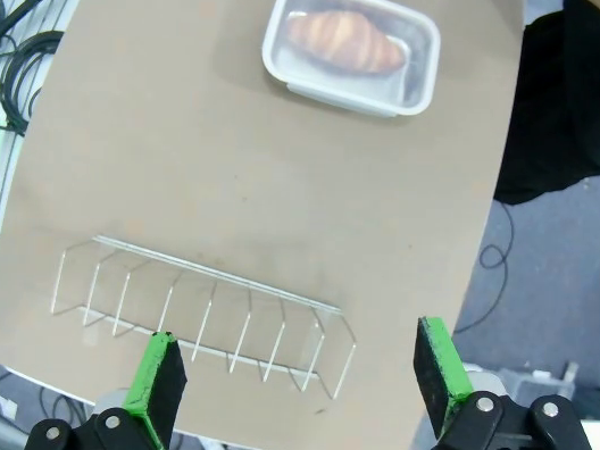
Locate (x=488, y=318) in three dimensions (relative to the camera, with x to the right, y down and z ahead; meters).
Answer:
(0.714, 0.352, 1.430)

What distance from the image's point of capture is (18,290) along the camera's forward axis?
0.44 metres

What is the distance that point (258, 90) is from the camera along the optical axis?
475mm

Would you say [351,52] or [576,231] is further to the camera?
[576,231]

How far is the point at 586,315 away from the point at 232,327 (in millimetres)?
1706

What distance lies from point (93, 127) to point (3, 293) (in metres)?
0.24

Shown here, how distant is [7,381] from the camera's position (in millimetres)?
1302

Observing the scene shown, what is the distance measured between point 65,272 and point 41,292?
46mm

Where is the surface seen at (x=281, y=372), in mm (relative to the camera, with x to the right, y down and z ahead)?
(-23, 175, 471)

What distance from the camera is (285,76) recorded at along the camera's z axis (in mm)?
445

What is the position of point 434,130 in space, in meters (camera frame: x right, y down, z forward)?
(0.169, -0.121, 0.495)

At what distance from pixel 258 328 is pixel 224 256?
9.3cm

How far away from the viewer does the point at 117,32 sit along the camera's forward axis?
46.2 cm

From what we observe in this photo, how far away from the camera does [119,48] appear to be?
461 mm

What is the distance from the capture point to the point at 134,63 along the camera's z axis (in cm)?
46.2

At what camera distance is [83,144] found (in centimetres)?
45.1

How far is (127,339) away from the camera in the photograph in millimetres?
454

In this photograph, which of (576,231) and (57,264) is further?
(576,231)

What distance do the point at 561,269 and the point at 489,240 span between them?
1.319 feet

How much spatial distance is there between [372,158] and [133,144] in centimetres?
28.5
